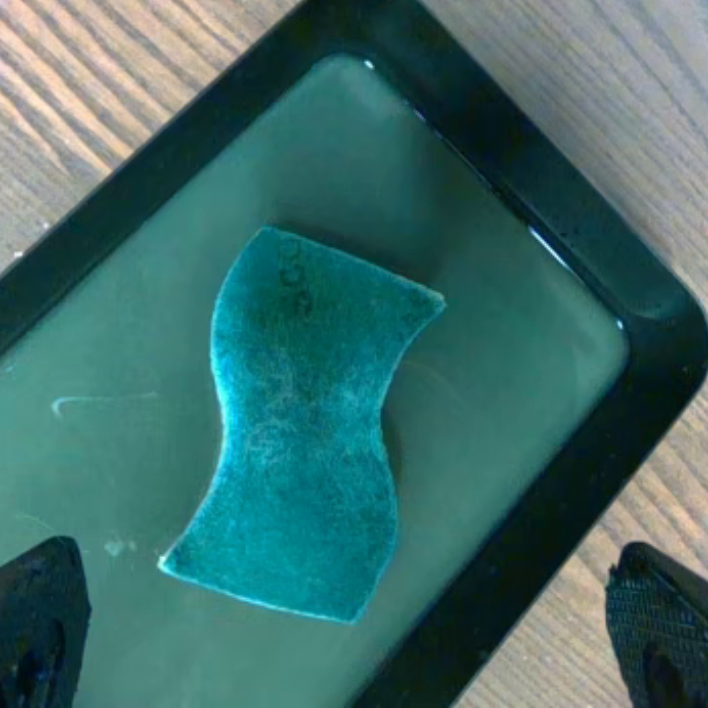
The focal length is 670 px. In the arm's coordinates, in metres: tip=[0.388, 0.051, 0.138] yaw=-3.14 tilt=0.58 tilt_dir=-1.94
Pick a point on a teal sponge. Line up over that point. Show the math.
Teal sponge: at (305, 426)
Where the gripper would land: (258, 479)
Error right in the picture ~ 0.014 m
Error up in the picture ~ 0.017 m
Picture right, in the arm's axes = (cos(yaw), sin(yaw)) = (cos(-3.14), sin(-3.14)) = (-1.000, -0.002)
Picture up, in the arm's axes = (-sin(yaw), cos(yaw)) = (0.002, -1.000)
Move = error right * picture right + error up * picture up = 0.014 * (-1.000, -0.002) + 0.017 * (0.002, -1.000) = (-0.014, -0.017) m
Target = tip + move = (0.388, 0.051) + (-0.014, -0.017) = (0.374, 0.034) m
Length of the move = sqrt((-0.014)**2 + (-0.017)**2) = 0.022 m
Lined up already (within 0.02 m)? 0.022 >= 0.02, so no
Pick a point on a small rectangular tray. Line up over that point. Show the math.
Small rectangular tray: at (651, 328)
Where the gripper would land: (258, 479)
Error right in the picture ~ 0.150 m
Error up in the picture ~ 0.054 m
Picture right, in the arm's axes = (cos(yaw), sin(yaw)) = (cos(-3.14), sin(-3.14)) = (-1.000, -0.002)
Picture up, in the arm's axes = (-sin(yaw), cos(yaw)) = (0.002, -1.000)
Move = error right * picture right + error up * picture up = 0.150 * (-1.000, -0.002) + 0.054 * (0.002, -1.000) = (-0.150, -0.054) m
Target = tip + move = (0.388, 0.051) + (-0.150, -0.054) = (0.238, -0.003) m
Length of the move = sqrt((-0.150)**2 + (-0.054)**2) = 0.159 m
Lined up already (within 0.02 m)? 0.159 >= 0.02, so no
